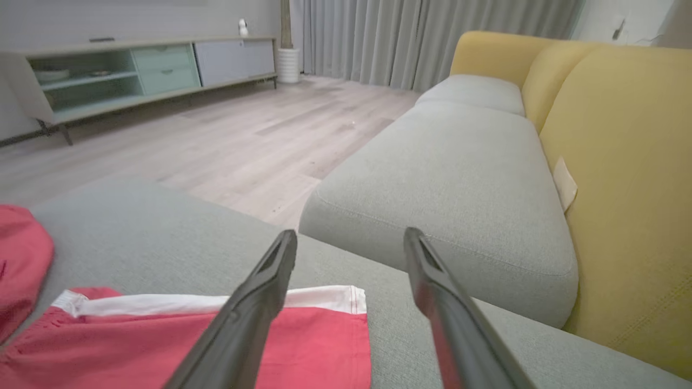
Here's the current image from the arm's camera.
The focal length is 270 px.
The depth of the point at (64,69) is 1.48 meters.
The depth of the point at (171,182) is 1.23 meters.
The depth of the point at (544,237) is 0.49 meters.
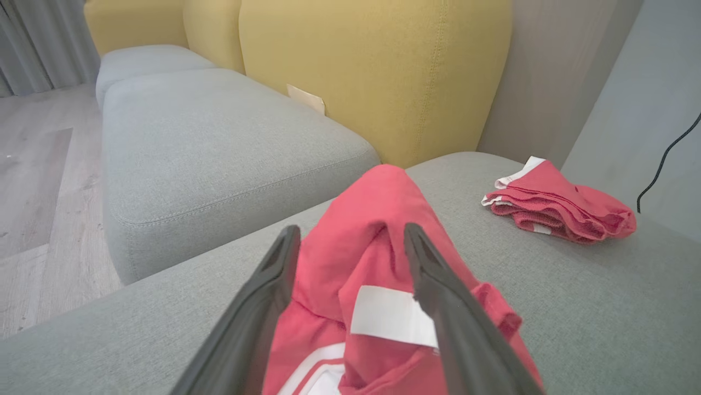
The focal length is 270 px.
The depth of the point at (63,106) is 1.87 meters.
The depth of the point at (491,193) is 0.36 meters.
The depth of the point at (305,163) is 0.54 meters.
